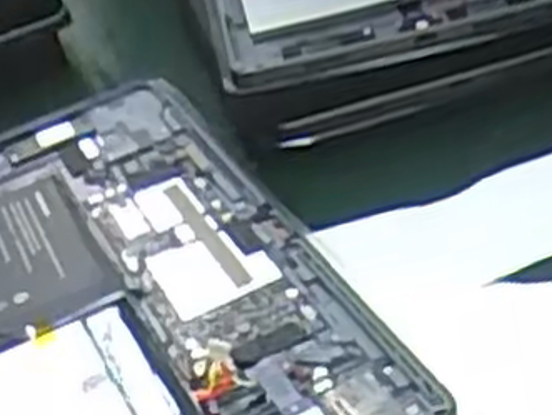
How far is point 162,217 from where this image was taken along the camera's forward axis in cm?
43.4

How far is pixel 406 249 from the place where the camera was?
1.412 ft

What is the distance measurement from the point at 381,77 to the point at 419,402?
0.187 metres

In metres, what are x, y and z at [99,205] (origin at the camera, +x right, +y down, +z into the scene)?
(-0.071, -0.001, 0.449)

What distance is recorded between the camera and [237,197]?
16.91 inches

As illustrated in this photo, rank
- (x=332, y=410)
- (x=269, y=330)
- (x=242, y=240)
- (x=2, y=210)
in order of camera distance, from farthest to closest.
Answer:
(x=2, y=210), (x=242, y=240), (x=269, y=330), (x=332, y=410)

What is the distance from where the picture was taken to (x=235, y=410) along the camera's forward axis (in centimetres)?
34.3

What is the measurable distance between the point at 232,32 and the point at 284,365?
215 millimetres

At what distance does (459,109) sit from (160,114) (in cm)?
12.9

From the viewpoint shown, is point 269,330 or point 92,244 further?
point 92,244

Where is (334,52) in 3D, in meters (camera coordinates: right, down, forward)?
(0.024, -0.064, 0.472)

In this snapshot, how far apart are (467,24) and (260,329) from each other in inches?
7.12

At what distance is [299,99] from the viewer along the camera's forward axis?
1.558 feet

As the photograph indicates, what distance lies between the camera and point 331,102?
1.580 feet

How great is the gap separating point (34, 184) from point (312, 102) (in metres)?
0.122

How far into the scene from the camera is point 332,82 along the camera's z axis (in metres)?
0.476

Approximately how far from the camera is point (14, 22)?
1.919 ft

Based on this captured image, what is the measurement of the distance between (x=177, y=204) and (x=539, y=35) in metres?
0.172

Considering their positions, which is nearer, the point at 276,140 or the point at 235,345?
the point at 235,345

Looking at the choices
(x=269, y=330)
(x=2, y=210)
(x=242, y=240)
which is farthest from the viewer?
(x=2, y=210)

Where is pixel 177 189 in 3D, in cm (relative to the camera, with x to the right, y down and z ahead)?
(-3.9, -0.7, 44.7)

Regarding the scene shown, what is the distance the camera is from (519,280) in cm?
40.5

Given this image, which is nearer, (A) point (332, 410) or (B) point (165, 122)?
(A) point (332, 410)
